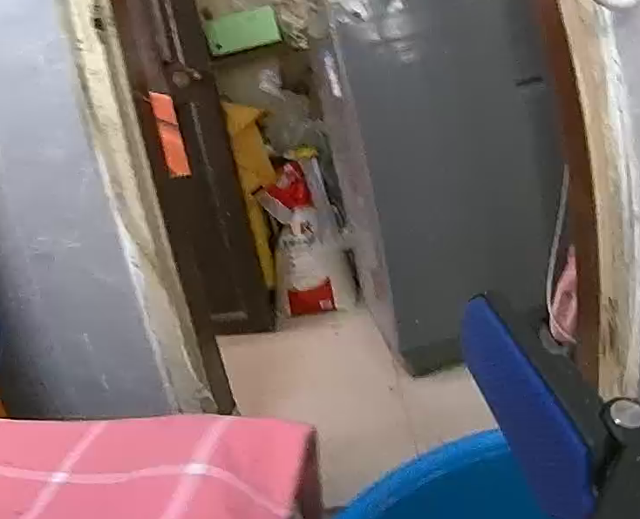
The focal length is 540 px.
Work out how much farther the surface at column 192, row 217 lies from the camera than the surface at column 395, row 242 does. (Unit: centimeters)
44.0
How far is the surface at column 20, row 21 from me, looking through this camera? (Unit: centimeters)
61.7
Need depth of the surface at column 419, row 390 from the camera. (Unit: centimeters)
118.7
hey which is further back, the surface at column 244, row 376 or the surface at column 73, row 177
surface at column 244, row 376
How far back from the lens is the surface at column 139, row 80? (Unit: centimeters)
75.1
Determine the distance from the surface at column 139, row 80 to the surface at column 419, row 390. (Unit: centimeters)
88.0
